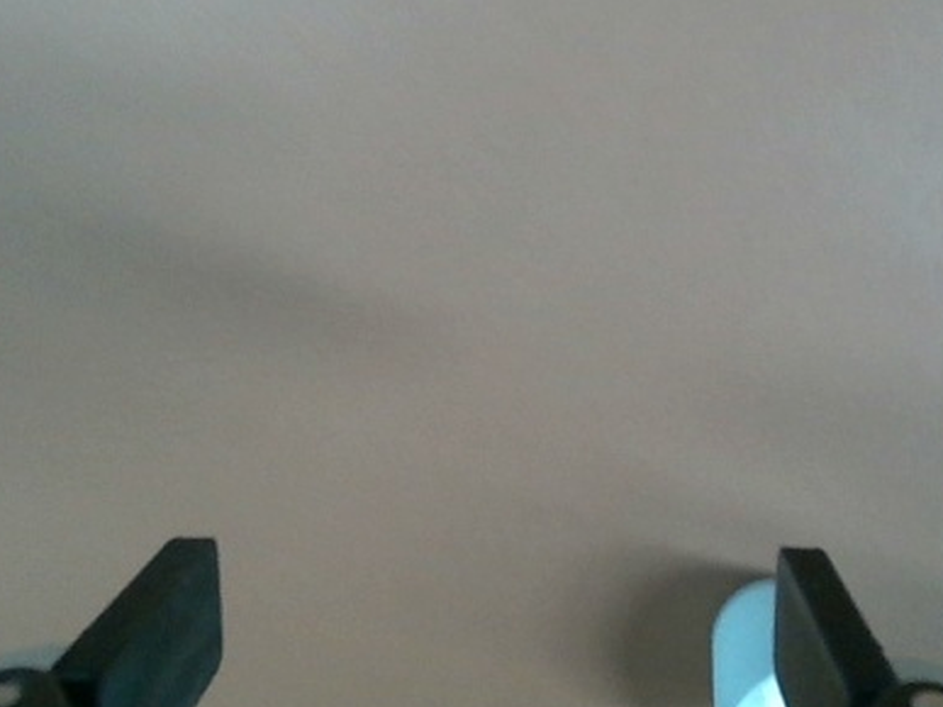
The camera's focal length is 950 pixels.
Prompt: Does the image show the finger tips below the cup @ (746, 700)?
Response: no

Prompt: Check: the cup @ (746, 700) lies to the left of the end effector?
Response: no

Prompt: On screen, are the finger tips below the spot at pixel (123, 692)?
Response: no

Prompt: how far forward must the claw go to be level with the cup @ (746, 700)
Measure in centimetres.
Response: approx. 14.4 cm

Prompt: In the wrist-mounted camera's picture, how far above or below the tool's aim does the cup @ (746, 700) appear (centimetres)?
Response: 10.6 cm down

